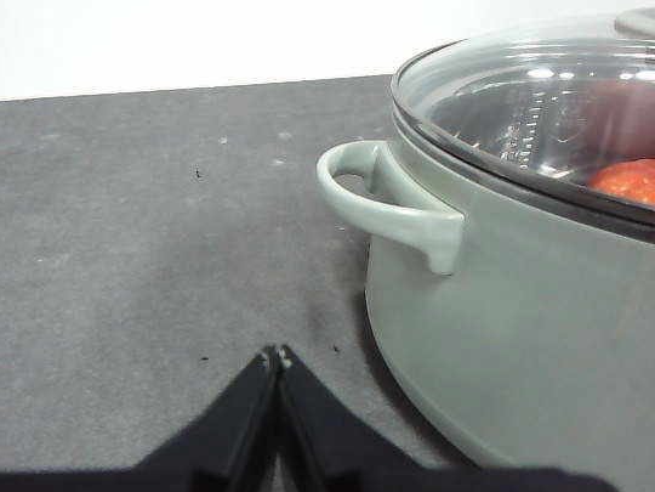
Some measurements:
tool tip to the small orange-red pumpkin seen at x=630, y=181 along axis (cm): 14.4
the small orange-red pumpkin seen at x=630, y=181 height off gripper centerline, wrist view (cm): 1.1 up
lateral gap to the small orange-red pumpkin seen at x=630, y=181 (cm): 16.9 to the right
